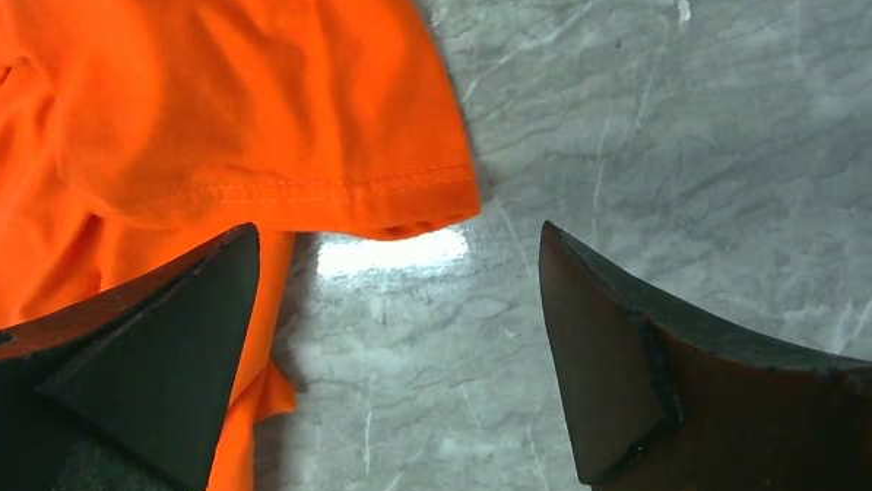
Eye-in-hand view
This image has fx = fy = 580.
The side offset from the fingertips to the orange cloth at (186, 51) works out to 6.7 centimeters left.
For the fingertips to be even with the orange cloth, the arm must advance 6.0 centimeters.
